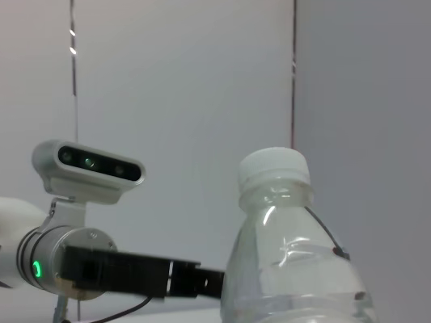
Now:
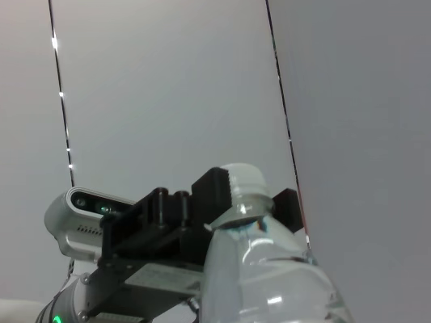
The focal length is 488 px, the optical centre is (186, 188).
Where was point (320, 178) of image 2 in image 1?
[314, 126]
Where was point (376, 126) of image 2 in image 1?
[375, 88]
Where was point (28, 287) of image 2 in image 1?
[23, 189]
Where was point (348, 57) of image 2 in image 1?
[364, 12]
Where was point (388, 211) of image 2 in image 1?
[368, 171]
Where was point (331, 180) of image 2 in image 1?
[324, 131]
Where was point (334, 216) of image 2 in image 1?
[319, 165]
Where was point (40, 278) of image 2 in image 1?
[34, 182]
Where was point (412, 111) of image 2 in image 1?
[411, 81]
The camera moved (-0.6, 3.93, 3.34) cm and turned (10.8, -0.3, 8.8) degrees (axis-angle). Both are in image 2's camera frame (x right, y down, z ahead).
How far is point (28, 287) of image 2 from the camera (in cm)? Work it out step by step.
Match in image 1: (23, 189)
Lens distortion: small
Without the rotation = (23, 189) rotated by (-10.8, 0.3, -8.8) degrees = (31, 307)
Parallax in y = 307 - 287 = 20 px
Pixels from centre = 307 - 188 = 119 px
Depth = (focal length · move down - pixels from centre · move ahead) / parallax = (488 · 3.93 - 119 · 3.34) / 20 = (1917.84 - 397.46) / 20 = 1520.38 / 20 = 76.0 cm
